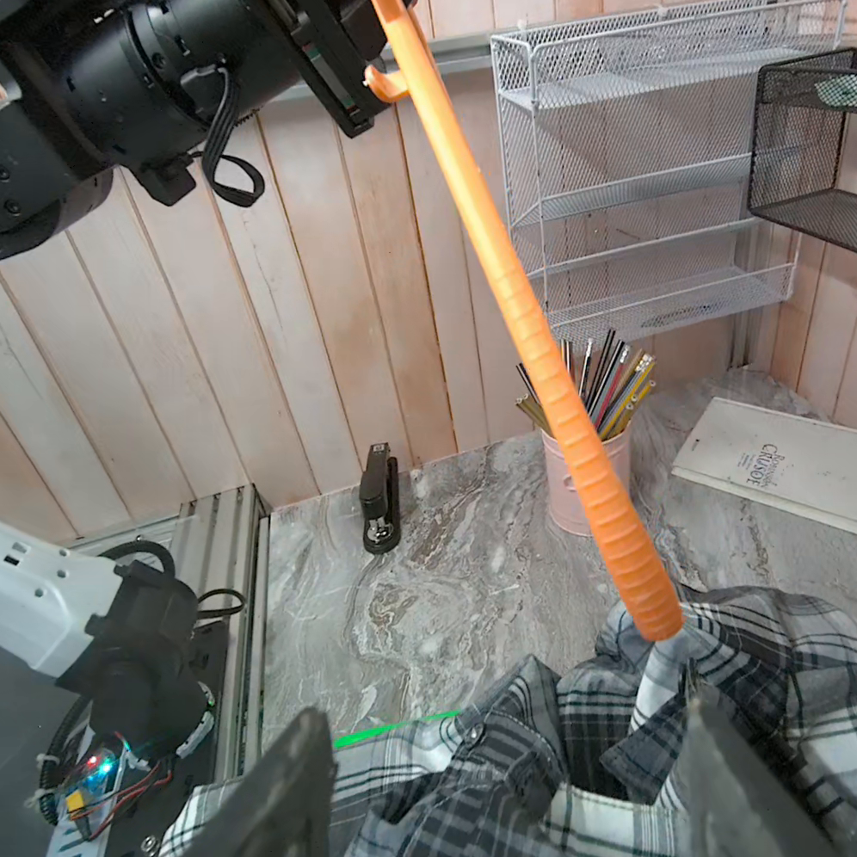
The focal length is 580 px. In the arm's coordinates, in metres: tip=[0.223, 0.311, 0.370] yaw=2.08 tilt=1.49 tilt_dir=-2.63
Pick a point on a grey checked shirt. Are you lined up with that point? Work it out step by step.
Grey checked shirt: at (612, 839)
Where the gripper would land if it went straight down: below the picture
Error right in the picture ~ 0.021 m
Error up in the picture ~ 0.056 m
Picture right, in the arm's axes = (cos(yaw), sin(yaw)) = (cos(2.08), sin(2.08)) = (-0.487, 0.873)
Picture up, in the arm's axes = (-sin(yaw), cos(yaw)) = (-0.873, -0.487)
Move = error right * picture right + error up * picture up = 0.021 * (-0.487, 0.873) + 0.056 * (-0.873, -0.487) = (-0.059, -0.009) m
Goal = tip + move = (0.223, 0.311) + (-0.059, -0.009) = (0.164, 0.302) m
Length of the move = sqrt((-0.059)**2 + (-0.009)**2) = 0.060 m
Lined up (within 0.02 m)? 0.060 >= 0.02, so no
